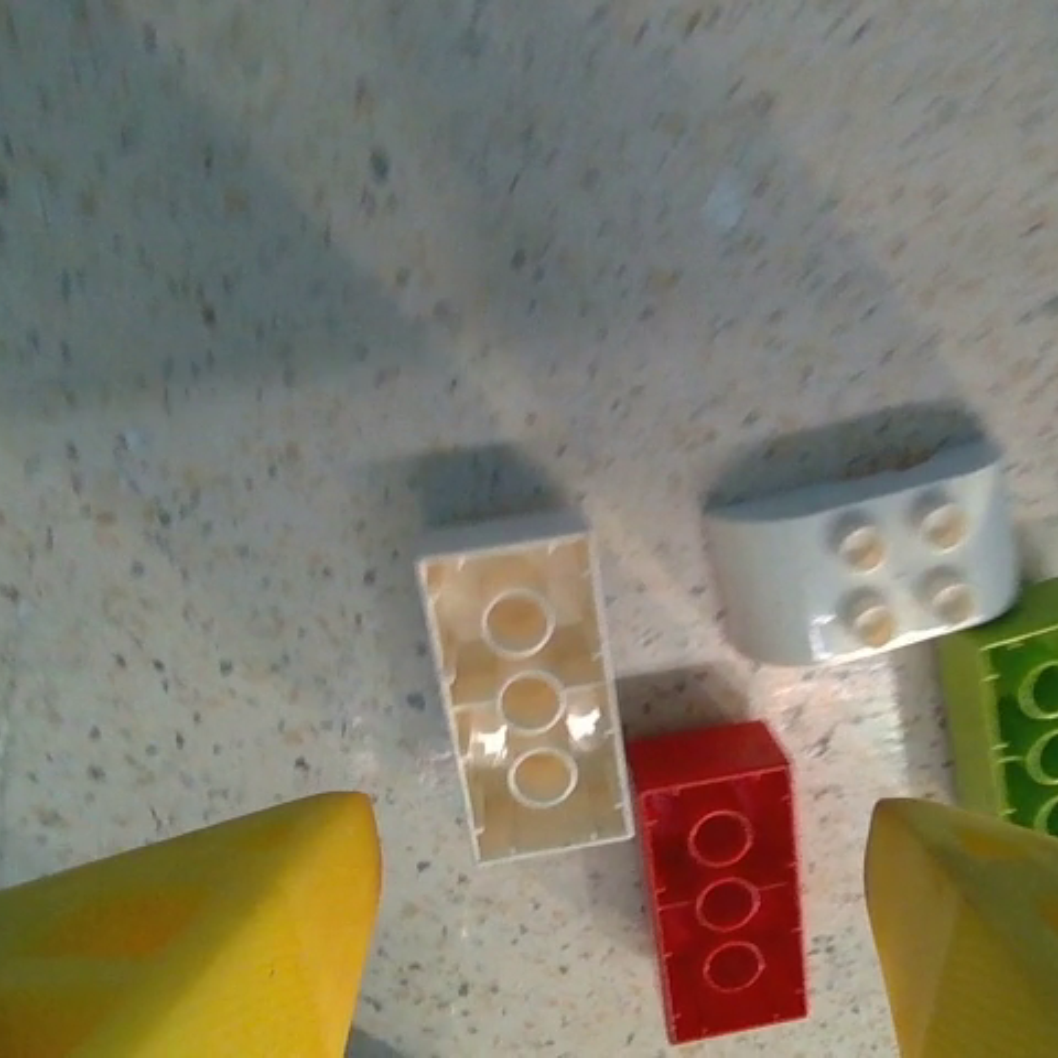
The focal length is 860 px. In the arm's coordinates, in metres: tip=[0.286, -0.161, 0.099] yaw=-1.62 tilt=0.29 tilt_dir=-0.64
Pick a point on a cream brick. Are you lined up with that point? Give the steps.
Cream brick: pixel (525, 702)
Where the gripper would land: (563, 633)
Offset right in the image ≈ -0.007 m
Offset up in the image ≈ -0.014 m
Image right, in the arm's axes = (cos(yaw), sin(yaw)) = (cos(-1.62), sin(-1.62)) = (-0.049, -0.999)
Image up, in the arm's axes = (-sin(yaw), cos(yaw)) = (0.999, -0.049)
Move = offset right × image right + offset up × image up = -0.007 × (-0.049, -0.999) + (-0.014) × (0.999, -0.049) = (-0.014, 0.008) m
Target = tip + move = (0.286, -0.161) + (-0.014, 0.008) = (0.272, -0.153) m
Distance to move = √((-0.014)² + 0.008²) = 0.016 m
Lined up (within 0.02 m)? 0.016 < 0.02, so yes
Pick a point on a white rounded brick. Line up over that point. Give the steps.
White rounded brick: pixel (862, 574)
Where the gripper would land: (563, 633)
Offset right in the image ≈ 0.057 m
Offset up in the image ≈ 0.009 m
Image right, in the arm's axes = (cos(yaw), sin(yaw)) = (cos(-1.62), sin(-1.62)) = (-0.049, -0.999)
Image up, in the arm's axes = (-sin(yaw), cos(yaw)) = (0.999, -0.049)
Move = offset right × image right + offset up × image up = 0.057 × (-0.049, -0.999) + 0.009 × (0.999, -0.049) = (0.006, -0.057) m
Target = tip + move = (0.286, -0.161) + (0.006, -0.057) = (0.292, -0.218) m
Distance to move = √(0.006² + (-0.057)²) = 0.057 m
Lined up already (within 0.02 m)? 0.057 ≥ 0.02, so no
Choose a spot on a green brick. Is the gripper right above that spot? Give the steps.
Green brick: pixel (1048, 715)
Where the gripper would land: (563, 633)
Offset right in the image ≈ 0.099 m
Offset up in the image ≈ -0.023 m
Image right, in the arm's axes = (cos(yaw), sin(yaw)) = (cos(-1.62), sin(-1.62)) = (-0.049, -0.999)
Image up, in the arm's axes = (-sin(yaw), cos(yaw)) = (0.999, -0.049)
Move = offset right × image right + offset up × image up = 0.099 × (-0.049, -0.999) + (-0.023) × (0.999, -0.049) = (-0.028, -0.098) m
Target = tip + move = (0.286, -0.161) + (-0.028, -0.098) = (0.258, -0.259) m
Distance to move = √((-0.028)² + (-0.098)²) = 0.102 m
Lined up (within 0.02 m)? 0.102 ≥ 0.02, so no
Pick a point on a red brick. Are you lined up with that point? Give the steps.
Red brick: pixel (724, 904)
Where the gripper would land: (563, 633)
Offset right in the image ≈ 0.033 m
Offset up in the image ≈ -0.064 m
Image right, in the arm's axes = (cos(yaw), sin(yaw)) = (cos(-1.62), sin(-1.62)) = (-0.049, -0.999)
Image up, in the arm's axes = (-sin(yaw), cos(yaw)) = (0.999, -0.049)
Move = offset right × image right + offset up × image up = 0.033 × (-0.049, -0.999) + (-0.064) × (0.999, -0.049) = (-0.066, -0.030) m
Target = tip + move = (0.286, -0.161) + (-0.066, -0.030) = (0.220, -0.191) m
Distance to move = √((-0.066)² + (-0.030)²) = 0.072 m
Lined up (within 0.02 m)? 0.072 ≥ 0.02, so no
